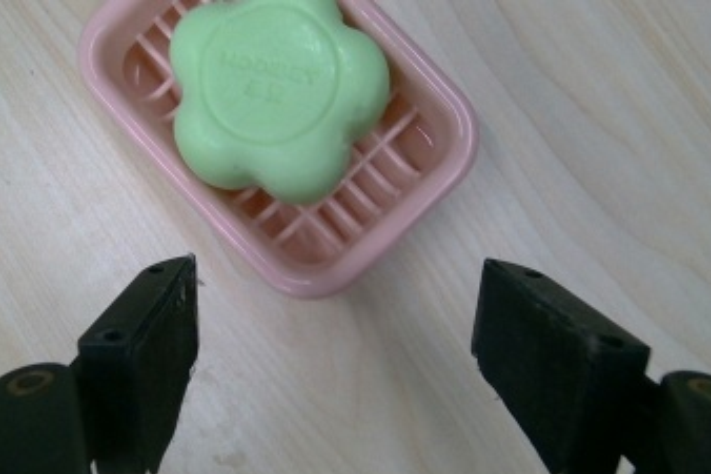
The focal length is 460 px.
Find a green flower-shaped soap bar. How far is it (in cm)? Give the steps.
Position in the image: (280, 72)
Opposite edges: (181, 102), (386, 102)
Apparent size = 386 - 181 = 205 px
True size ≈ 5.8 cm
Distance = focal length * true size / apparent size = 460 * 5.8 / 205 = 13.0 cm
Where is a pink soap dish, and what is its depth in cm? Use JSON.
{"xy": [310, 247], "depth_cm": 16.1}
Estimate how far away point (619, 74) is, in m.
0.164
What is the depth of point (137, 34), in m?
0.160
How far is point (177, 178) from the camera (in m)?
0.146
